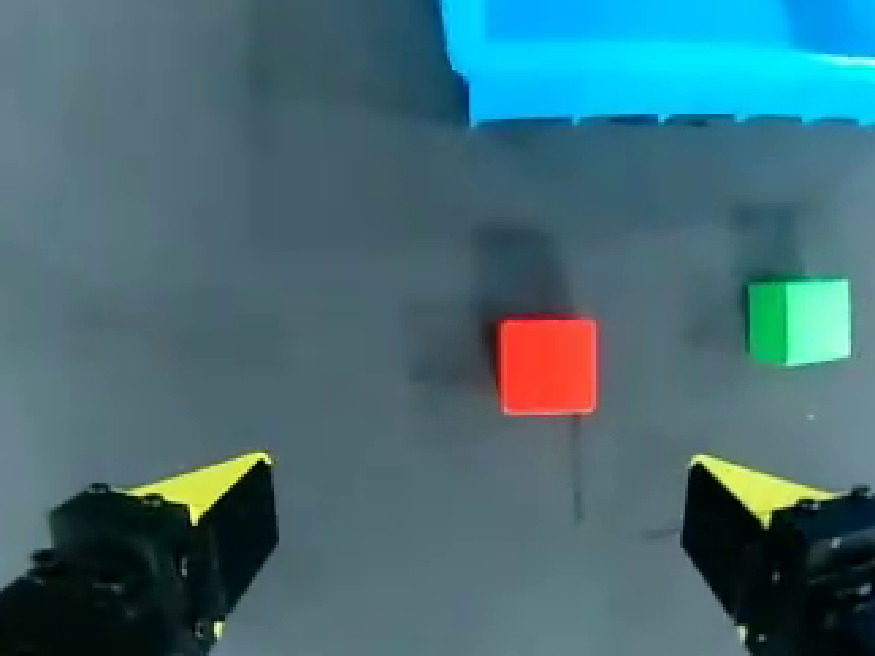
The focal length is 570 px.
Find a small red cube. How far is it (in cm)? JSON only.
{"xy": [545, 351], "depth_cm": 17.4}
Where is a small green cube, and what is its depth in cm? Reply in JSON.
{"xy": [797, 318], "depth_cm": 17.5}
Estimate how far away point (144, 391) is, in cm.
19.5
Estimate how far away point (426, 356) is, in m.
0.200
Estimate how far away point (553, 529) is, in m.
0.195
